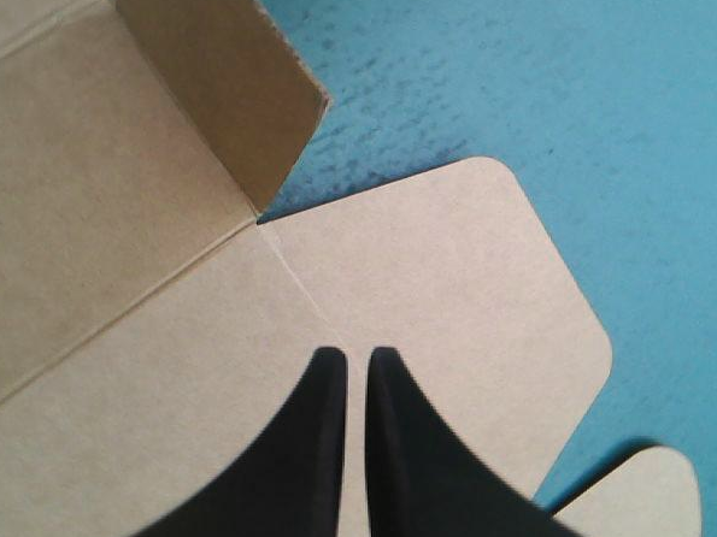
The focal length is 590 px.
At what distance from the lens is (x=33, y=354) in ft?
0.716

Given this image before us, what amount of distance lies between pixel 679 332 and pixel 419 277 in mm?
134

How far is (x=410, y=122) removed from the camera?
24.3cm

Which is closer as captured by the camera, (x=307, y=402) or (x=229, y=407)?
(x=307, y=402)

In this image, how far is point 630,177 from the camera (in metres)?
0.273

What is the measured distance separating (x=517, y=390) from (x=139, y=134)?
192mm

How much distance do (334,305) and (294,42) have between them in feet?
0.345

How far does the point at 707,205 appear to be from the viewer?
0.285 metres

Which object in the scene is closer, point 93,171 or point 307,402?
point 307,402

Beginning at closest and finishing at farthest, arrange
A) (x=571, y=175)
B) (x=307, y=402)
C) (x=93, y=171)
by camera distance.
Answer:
(x=307, y=402) < (x=93, y=171) < (x=571, y=175)

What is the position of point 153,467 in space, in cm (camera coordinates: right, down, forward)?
(-7.9, 7.6, 23.5)

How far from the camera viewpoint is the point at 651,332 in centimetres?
28.6

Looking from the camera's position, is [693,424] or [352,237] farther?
[693,424]

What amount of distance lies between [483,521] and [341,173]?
0.607ft

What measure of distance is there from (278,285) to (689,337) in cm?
19.9

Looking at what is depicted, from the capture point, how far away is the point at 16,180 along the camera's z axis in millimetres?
208

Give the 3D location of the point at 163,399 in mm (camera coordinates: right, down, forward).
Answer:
(-75, 50, 232)

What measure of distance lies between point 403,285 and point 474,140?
6.9 centimetres

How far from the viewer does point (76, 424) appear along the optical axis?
0.739ft

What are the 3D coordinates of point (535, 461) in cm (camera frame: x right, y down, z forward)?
(8.0, 8.7, 27.8)

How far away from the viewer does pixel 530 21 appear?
250mm

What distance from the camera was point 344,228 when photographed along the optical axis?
241mm

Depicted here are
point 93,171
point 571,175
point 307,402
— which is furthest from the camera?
point 571,175
